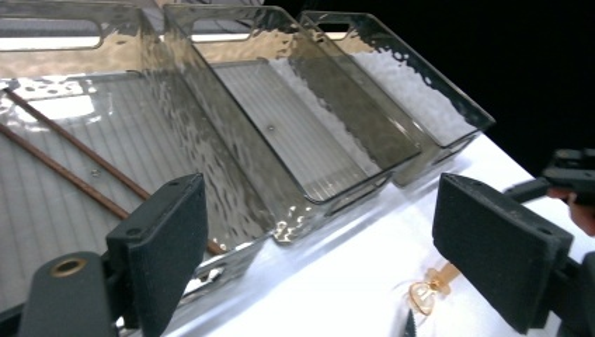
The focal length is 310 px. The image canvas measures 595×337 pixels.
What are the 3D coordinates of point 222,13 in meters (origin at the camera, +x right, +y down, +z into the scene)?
(-0.086, -0.179, 0.349)

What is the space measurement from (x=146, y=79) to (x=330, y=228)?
250 mm

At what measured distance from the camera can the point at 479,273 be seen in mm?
81

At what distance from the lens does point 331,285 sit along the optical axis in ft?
0.859

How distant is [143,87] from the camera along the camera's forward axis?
1.067ft

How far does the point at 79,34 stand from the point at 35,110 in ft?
0.261

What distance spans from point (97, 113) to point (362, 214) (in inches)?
11.01

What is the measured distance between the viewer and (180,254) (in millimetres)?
80

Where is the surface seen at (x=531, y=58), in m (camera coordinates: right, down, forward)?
(0.568, -0.269, 0.734)

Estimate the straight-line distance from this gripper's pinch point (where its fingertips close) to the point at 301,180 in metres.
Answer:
0.208

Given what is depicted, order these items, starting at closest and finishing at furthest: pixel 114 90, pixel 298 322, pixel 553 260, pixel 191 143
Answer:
pixel 553 260 < pixel 298 322 < pixel 191 143 < pixel 114 90

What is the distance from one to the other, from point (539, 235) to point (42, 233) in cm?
26.9

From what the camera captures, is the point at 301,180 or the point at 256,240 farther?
the point at 301,180

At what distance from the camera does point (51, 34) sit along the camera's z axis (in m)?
0.268

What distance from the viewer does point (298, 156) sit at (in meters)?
0.341

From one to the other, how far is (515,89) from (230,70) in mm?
747

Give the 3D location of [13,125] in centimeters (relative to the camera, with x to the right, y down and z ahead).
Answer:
(-23.3, -3.6, 24.8)

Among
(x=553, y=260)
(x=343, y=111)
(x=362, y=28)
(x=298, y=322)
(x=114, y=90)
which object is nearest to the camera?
(x=553, y=260)

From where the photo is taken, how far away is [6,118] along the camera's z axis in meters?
0.250

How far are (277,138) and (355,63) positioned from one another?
0.437 feet

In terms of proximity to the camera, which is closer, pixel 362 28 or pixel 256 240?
pixel 256 240

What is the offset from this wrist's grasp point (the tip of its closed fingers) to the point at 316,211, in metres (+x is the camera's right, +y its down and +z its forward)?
(0.005, 0.024, 0.113)

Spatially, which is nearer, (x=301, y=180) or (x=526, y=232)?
(x=526, y=232)

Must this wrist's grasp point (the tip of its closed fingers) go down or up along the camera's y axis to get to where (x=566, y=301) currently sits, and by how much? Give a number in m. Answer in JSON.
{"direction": "down", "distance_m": 0.019}

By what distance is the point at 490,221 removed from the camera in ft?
0.247

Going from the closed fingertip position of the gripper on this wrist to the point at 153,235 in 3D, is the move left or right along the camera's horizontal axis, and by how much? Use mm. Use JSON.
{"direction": "left", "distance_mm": 41}

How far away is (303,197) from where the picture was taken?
21.4cm
